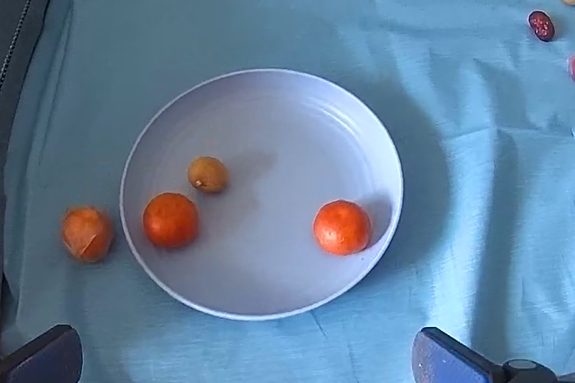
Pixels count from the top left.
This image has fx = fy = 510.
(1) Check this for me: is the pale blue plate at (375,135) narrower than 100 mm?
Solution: No
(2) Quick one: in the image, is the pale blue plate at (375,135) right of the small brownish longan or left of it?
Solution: Right
